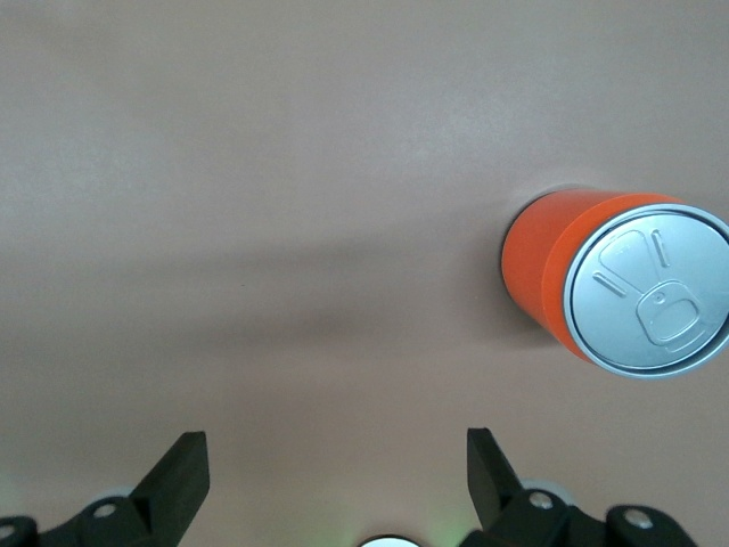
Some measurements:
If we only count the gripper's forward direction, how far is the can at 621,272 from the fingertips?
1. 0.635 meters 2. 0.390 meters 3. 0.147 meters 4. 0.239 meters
4
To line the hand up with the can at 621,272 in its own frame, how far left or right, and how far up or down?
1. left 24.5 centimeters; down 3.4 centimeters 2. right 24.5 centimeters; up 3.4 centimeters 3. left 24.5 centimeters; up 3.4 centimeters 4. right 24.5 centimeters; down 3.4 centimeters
2
